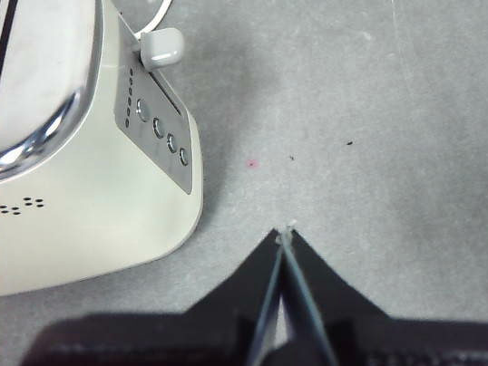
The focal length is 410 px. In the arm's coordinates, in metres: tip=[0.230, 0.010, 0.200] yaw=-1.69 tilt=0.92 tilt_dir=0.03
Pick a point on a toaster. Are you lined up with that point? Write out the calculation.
Toaster: pixel (98, 173)
Where the gripper would land, going straight down: (337, 327)
Gap right in the image: about -0.114 m
Gap up in the image: about 0.059 m
Image right, in the arm's axes = (cos(yaw), sin(yaw)) = (cos(-1.69), sin(-1.69)) = (-0.119, -0.993)
Image up, in the arm's axes = (-sin(yaw), cos(yaw)) = (0.993, -0.119)
Move = gap right * image right + gap up * image up = -0.114 * (-0.119, -0.993) + 0.059 * (0.993, -0.119) = (0.072, 0.106) m
New position = tip + move = (0.230, 0.010) + (0.072, 0.106) = (0.302, 0.116) m
Distance to move = sqrt(0.072^2 + 0.106^2) = 0.128 m
Lined up (within 0.02 m)? 0.128 >= 0.02, so no
